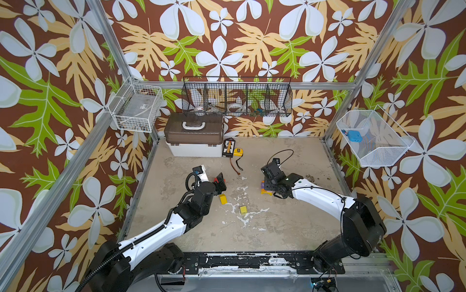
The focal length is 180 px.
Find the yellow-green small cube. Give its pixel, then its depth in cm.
(243, 211), 88.7 cm
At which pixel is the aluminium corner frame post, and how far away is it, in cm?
(361, 76), 90.5 cm
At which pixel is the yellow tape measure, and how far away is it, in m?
(238, 151), 1.128 m
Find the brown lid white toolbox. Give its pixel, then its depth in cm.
(188, 135), 98.6 cm
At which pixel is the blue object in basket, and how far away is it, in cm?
(355, 136), 87.1 cm
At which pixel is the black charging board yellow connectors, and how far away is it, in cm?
(229, 143), 117.1 cm
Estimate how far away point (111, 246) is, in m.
0.429
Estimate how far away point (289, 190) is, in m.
0.610
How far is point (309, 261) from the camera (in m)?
0.759
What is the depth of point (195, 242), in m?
0.812
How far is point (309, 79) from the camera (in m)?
0.938
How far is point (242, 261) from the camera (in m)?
0.764
